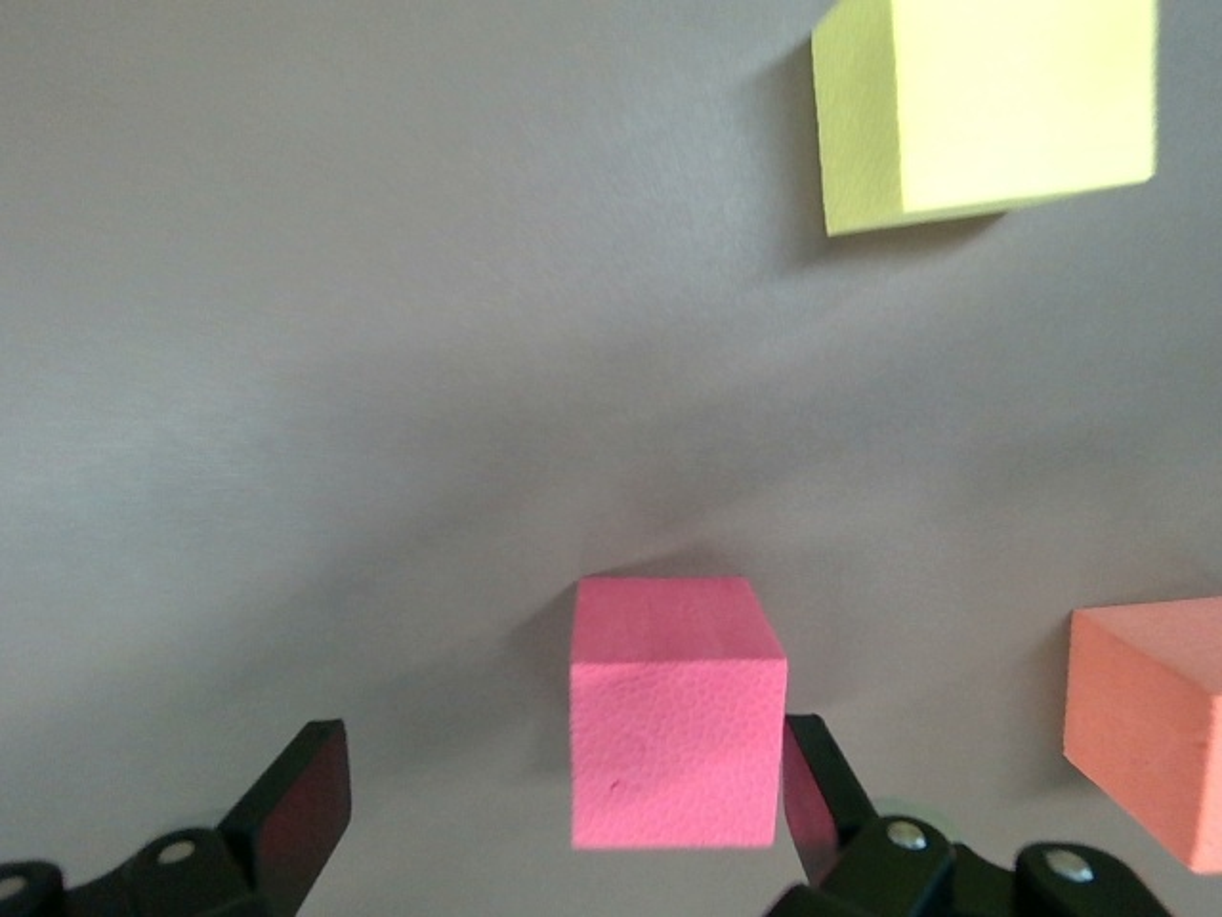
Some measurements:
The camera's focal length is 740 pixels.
the red cube near (676, 711) width across - 6.1 centimetres.
depth of the red cube near (676, 711) - 20.9 centimetres.
the orange cube near (1150, 715) distance from viewpoint - 23.4 centimetres.
